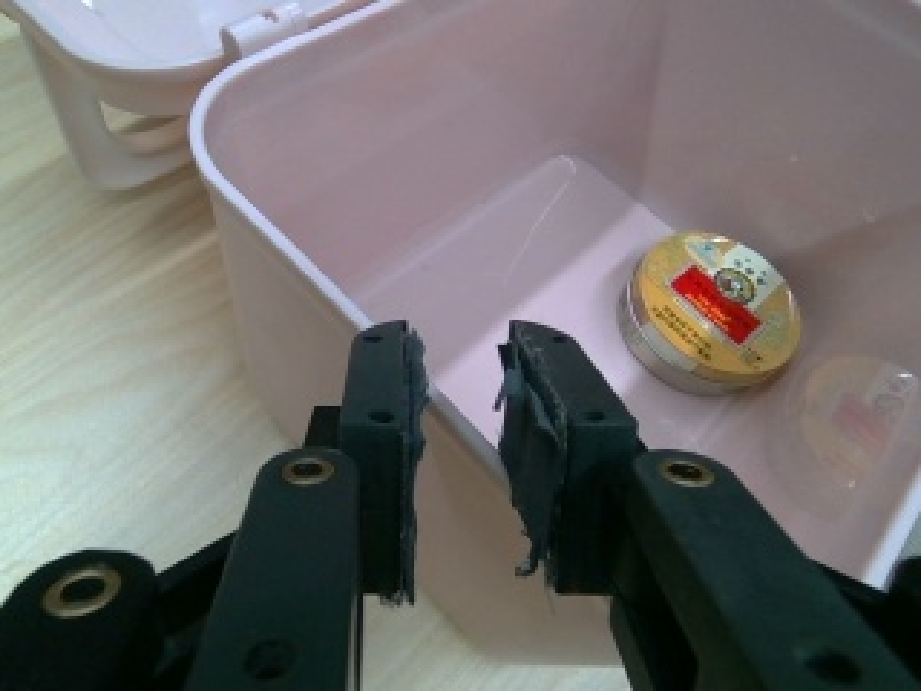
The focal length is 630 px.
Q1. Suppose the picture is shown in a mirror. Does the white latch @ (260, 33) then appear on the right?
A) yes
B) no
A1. A

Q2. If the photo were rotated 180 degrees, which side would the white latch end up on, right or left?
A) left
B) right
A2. B

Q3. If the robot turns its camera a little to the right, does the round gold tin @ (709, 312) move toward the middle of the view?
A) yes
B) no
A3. A

